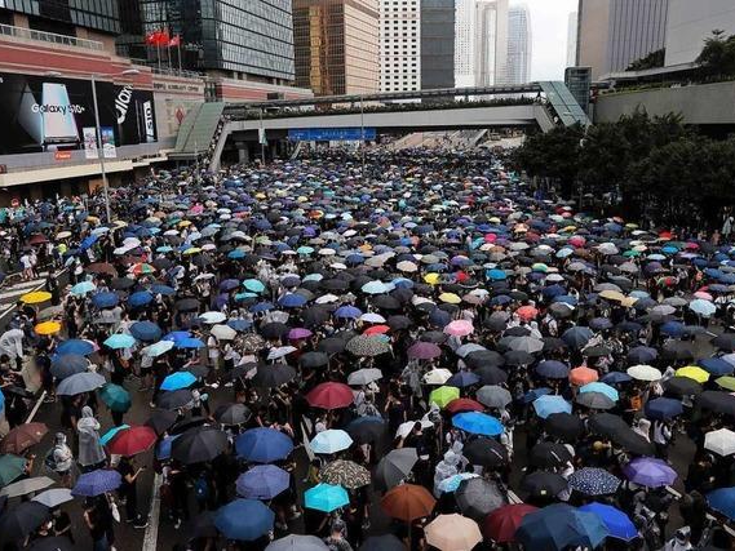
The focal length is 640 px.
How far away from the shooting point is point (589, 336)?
12.7 metres

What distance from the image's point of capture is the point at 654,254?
20.9 metres

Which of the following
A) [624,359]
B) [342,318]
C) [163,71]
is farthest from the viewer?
[163,71]

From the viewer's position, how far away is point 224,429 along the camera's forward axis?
9.98m

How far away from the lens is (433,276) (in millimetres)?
17412

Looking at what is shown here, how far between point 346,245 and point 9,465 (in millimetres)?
14833

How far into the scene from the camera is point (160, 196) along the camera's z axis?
37833 mm

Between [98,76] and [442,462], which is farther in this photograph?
[98,76]

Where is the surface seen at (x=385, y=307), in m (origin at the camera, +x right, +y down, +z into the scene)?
(0.42, 0.75, 14.69)

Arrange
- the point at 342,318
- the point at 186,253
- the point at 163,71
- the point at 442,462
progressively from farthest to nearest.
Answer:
the point at 163,71
the point at 186,253
the point at 342,318
the point at 442,462

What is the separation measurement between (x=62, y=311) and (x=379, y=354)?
916 centimetres

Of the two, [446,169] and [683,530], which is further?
[446,169]

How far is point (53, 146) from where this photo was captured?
43.9m

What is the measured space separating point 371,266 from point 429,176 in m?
31.8

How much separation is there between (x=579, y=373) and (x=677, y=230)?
2129 centimetres

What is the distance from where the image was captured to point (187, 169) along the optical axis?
191 ft

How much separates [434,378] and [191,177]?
42.6 metres

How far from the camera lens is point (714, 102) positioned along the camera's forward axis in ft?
110

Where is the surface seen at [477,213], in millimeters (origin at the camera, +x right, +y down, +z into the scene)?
(5271, -2977, 30561)

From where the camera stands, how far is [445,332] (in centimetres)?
1317

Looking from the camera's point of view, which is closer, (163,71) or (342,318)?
(342,318)

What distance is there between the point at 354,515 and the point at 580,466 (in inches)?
133

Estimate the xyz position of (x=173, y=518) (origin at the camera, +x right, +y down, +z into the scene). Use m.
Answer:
(-2.76, 3.46, 9.02)
